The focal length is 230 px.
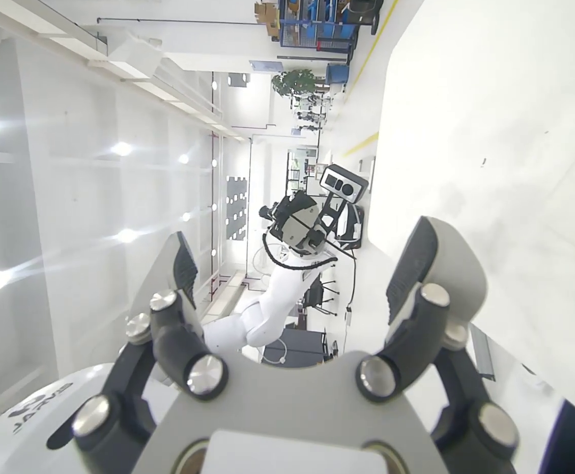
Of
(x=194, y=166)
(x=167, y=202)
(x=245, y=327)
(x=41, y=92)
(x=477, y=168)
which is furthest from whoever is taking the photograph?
(x=194, y=166)

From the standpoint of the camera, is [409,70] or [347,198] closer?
[347,198]

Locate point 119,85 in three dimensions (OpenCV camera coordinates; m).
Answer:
(-3.455, -3.147, 4.511)

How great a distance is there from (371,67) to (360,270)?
114.78 inches

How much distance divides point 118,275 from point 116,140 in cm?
279.9

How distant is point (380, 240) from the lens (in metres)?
0.65

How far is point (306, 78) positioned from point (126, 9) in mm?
3484

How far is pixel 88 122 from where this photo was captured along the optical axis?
4123 millimetres

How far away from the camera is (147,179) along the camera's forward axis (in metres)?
5.39

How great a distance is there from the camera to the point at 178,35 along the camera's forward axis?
3991mm

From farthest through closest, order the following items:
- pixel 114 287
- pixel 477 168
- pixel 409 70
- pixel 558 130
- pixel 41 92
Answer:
pixel 114 287
pixel 41 92
pixel 409 70
pixel 477 168
pixel 558 130

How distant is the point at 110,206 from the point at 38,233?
115.8 centimetres

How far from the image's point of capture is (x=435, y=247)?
78 mm

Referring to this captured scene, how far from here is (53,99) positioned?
3.62 meters

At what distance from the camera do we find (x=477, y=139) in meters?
0.29

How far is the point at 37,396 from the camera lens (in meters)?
0.37

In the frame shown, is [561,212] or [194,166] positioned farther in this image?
[194,166]

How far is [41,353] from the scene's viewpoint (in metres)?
4.01

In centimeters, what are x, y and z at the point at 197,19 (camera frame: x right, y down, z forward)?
(-166.3, -405.6, 388.9)

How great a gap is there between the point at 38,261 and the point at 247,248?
5083mm

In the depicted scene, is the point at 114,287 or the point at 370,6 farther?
the point at 114,287

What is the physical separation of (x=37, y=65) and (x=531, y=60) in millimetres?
5756

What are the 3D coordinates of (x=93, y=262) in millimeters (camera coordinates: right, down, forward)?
(-3676, 444, 4522)
